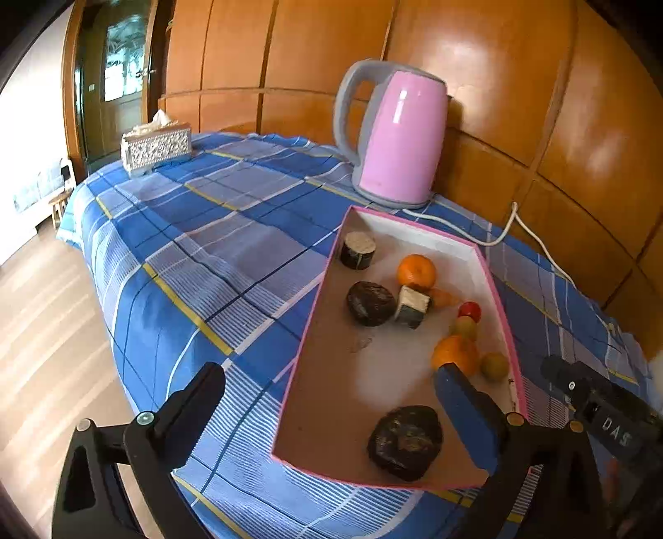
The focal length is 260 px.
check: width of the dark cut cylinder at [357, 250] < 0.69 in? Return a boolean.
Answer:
false
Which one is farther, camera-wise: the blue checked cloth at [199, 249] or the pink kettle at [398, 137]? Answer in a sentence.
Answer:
Of the blue checked cloth at [199, 249] and the pink kettle at [398, 137], the more distant from the viewpoint is the pink kettle.
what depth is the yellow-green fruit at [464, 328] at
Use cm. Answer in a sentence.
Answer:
From where the picture was taken, the yellow-green fruit at [464, 328] is about 21.1 cm away.
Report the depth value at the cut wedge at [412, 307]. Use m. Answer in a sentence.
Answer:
The depth of the cut wedge at [412, 307] is 0.207 m.
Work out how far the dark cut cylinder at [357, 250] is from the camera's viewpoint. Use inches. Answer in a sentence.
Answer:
In this image, the depth of the dark cut cylinder at [357, 250] is roughly 10.1 in.
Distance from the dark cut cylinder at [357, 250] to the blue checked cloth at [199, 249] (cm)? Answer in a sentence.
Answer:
A string stretched from the blue checked cloth at [199, 249] to the dark cut cylinder at [357, 250] would measure 17.7 cm.
